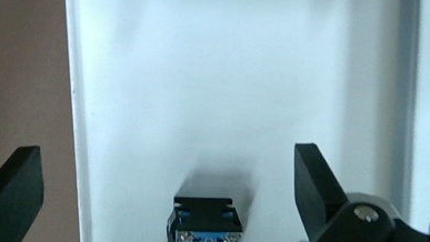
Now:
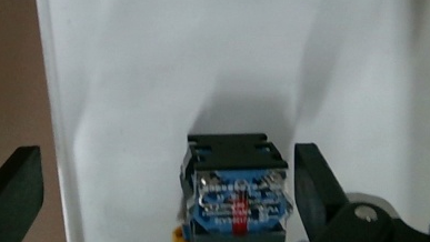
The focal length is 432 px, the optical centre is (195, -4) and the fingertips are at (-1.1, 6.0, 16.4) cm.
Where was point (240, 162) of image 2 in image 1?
[209, 226]
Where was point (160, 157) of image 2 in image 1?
[153, 211]
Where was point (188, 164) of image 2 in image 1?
[172, 223]
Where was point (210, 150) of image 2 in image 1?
[189, 212]
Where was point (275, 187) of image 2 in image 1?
out of view
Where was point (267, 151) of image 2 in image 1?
[230, 215]
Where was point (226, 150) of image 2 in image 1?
[200, 213]
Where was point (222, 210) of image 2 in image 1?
out of view
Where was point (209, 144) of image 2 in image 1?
[189, 207]
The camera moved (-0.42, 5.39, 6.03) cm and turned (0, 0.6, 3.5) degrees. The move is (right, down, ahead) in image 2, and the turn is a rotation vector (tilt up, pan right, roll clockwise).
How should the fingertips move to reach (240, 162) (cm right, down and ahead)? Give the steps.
Match in image 1: (209, 226)
Lens distortion: small
With the camera's turn undone = (209, 226) rotated by (0, -0.6, -3.5) degrees = (218, 225)
Shift in y = 225 - 162 = 63 px
Pixels from centre = 225 - (-4) = 229 px
Depth = (focal length · move down - pixels from centre · move ahead) / shift = (432 · 5.39 - 229 · 6.03) / 63 = (2328.48 - 1380.87) / 63 = 947.61 / 63 = 15.0 cm
Right of the camera = (x - centre x) · depth / focal length = (240 - 195) · 15.0 / 432 = 1.6 cm
Down from the camera = (y - centre y) · depth / focal length = (162 - (-4)) · 15.0 / 432 = 5.8 cm
From the fingertips = (right, down, depth) - fingertips = (1.6, 5.8, 15.0) - (-1.1, 6.0, 16.4) = (2.7, -0.2, -1.4) cm
Between the fingers? maybe
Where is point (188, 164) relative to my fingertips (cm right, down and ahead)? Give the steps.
Match in image 1: (172, 223)
Lens distortion: small
With the camera's turn undone = (172, 223) rotated by (0, -0.6, -3.5) degrees = (181, 224)
Shift in y = 224 - 164 = 60 px
Pixels from centre = 224 - (-4) = 228 px
Depth = (focal length · move down - pixels from centre · move ahead) / shift = (432 · 5.39 - 228 · 6.03) / 60 = (2328.48 - 1374.84) / 60 = 953.64 / 60 = 15.9 cm
Right of the camera = (x - centre x) · depth / focal length = (188 - 195) · 15.9 / 432 = -0.3 cm
Down from the camera = (y - centre y) · depth / focal length = (164 - (-4)) · 15.9 / 432 = 6.2 cm
From the fingertips = (right, down, depth) - fingertips = (-0.3, 6.2, 15.9) - (-1.1, 6.0, 16.4) = (0.8, 0.2, -0.5) cm
Between the fingers? yes
